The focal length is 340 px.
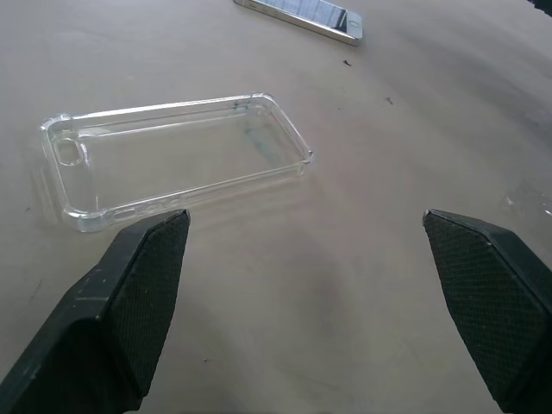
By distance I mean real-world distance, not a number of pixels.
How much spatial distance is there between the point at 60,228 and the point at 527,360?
0.459 ft

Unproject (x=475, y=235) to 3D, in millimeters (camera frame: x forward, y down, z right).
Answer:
(76, 6, 45)

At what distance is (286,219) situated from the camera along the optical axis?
0.158m

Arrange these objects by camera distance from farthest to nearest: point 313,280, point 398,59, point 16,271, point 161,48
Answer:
point 398,59 > point 161,48 > point 313,280 > point 16,271

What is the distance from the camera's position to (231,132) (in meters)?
0.185

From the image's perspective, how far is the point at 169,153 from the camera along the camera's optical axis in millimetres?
161

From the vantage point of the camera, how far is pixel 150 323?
0.071 m

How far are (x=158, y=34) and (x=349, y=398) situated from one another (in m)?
0.233

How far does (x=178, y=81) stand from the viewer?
0.198m

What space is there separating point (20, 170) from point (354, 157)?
0.541ft

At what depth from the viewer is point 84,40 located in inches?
7.71

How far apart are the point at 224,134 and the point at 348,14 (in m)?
0.226

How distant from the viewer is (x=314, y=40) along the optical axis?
0.939 feet

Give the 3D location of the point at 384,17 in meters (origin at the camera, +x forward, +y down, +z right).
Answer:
(0.353, -0.200, 0.113)

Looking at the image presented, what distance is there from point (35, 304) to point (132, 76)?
13.4 cm

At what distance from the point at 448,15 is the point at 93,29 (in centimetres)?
40.5

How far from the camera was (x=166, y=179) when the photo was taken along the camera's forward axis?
15.1 centimetres

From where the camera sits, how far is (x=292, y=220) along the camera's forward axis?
0.158 metres

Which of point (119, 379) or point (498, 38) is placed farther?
point (498, 38)

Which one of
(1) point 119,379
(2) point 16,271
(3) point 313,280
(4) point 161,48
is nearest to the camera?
(1) point 119,379

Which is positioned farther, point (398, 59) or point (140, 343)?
point (398, 59)

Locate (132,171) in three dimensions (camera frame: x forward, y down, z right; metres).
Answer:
(0.148, -0.016, -0.063)
